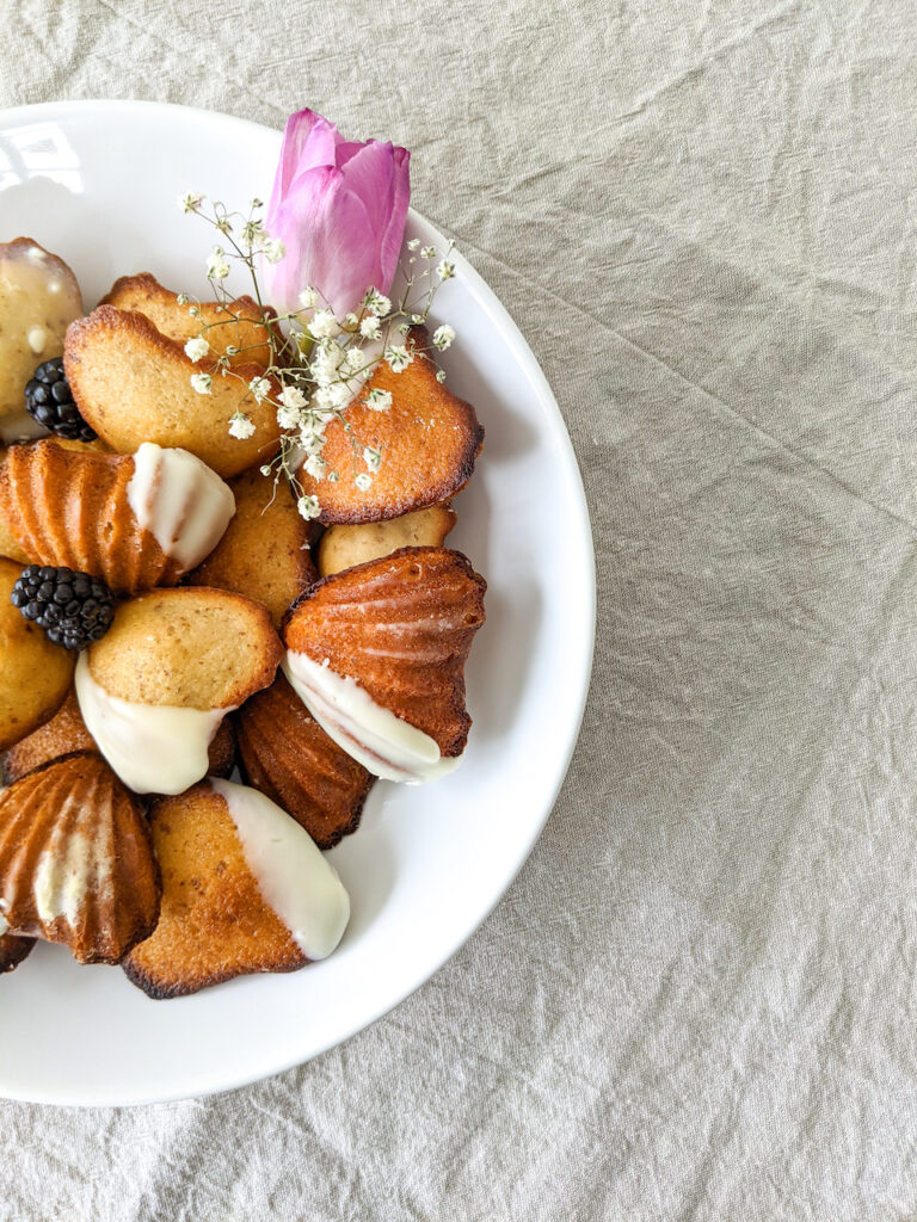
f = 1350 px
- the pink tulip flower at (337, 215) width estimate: 0.037 m
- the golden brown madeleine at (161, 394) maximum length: 0.064 m
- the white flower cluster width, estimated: 0.076 m
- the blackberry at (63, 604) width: 0.019 m
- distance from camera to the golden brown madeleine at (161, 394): 0.366 m
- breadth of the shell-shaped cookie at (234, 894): 0.059 m
